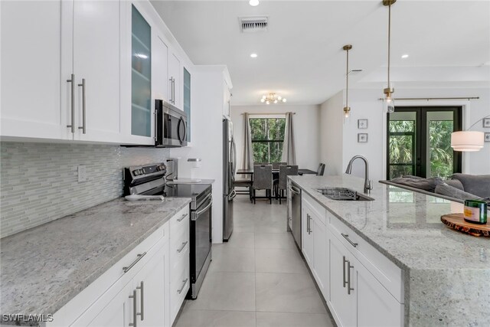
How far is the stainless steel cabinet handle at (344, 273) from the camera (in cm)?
139.9
